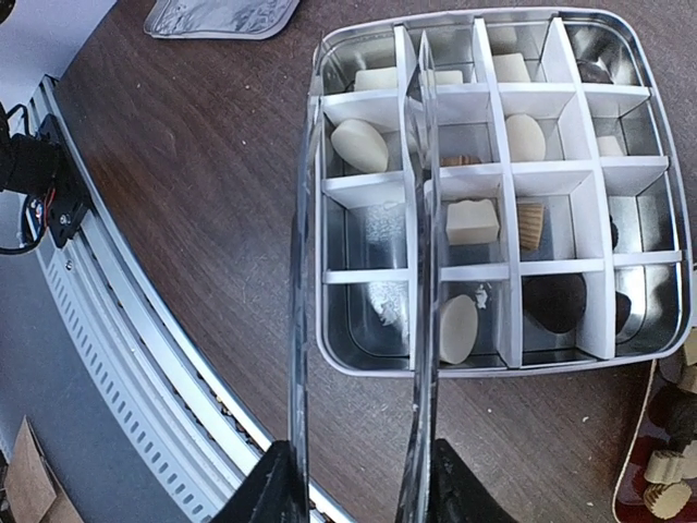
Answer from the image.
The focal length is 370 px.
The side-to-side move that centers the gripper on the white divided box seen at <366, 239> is 5mm right.
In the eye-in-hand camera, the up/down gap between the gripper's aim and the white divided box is 9mm up.
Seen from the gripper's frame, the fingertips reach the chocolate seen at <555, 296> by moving 100mm right, 2mm up and 83mm forward.
